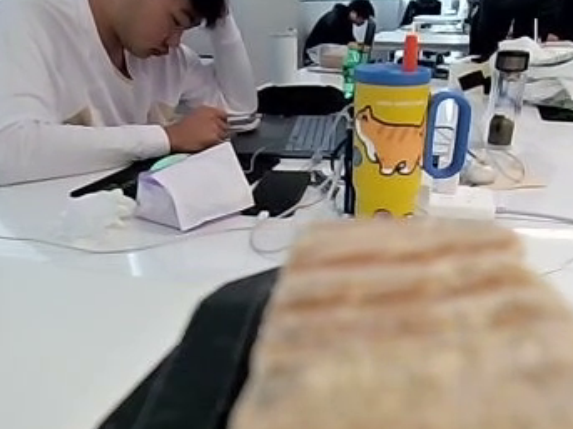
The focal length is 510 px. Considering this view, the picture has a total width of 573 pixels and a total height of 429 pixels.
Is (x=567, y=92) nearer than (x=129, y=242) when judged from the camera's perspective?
No

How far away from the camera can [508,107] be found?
99.1 cm

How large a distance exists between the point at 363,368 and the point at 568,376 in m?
0.028

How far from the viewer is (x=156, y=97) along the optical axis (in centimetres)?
127.2

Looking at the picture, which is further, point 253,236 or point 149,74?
point 149,74

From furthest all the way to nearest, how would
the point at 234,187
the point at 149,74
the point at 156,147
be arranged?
the point at 149,74 > the point at 156,147 > the point at 234,187

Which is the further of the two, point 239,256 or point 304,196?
point 304,196

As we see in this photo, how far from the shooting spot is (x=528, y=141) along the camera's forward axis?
41.24 inches

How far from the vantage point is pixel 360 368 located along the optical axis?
2.56 inches

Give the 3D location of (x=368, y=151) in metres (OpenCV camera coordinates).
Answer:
(0.090, -0.069, 0.554)

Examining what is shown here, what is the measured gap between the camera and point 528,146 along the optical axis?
100.6 cm

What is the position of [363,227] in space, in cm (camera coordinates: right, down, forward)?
(1.3, 0.2, 8.3)

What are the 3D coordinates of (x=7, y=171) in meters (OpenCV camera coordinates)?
(-0.424, -0.063, 0.845)

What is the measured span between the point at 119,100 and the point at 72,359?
32.03 inches

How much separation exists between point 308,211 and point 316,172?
0.477ft

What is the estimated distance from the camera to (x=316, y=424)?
0.060 metres

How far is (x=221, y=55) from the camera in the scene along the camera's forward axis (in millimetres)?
1270

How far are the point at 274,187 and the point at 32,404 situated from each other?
18.73 inches

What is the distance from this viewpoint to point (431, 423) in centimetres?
5.8

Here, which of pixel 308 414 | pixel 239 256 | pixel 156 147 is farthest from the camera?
pixel 156 147

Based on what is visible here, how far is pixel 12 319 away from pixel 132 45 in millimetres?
737

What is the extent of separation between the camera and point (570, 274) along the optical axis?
524mm

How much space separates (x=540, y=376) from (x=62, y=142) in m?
0.909
